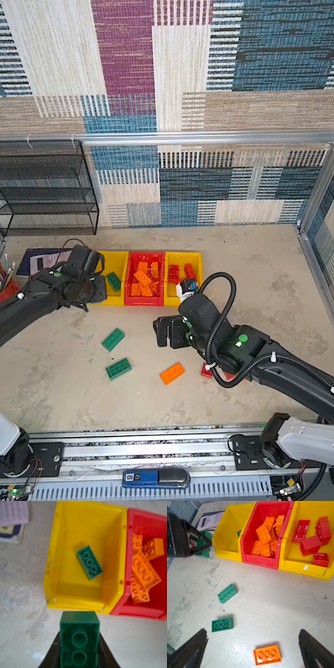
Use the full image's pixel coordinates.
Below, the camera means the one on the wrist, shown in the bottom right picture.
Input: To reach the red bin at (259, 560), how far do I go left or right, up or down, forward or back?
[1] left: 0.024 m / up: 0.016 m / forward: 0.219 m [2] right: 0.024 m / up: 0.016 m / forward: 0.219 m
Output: [2] right: 0.024 m / up: 0.016 m / forward: 0.219 m
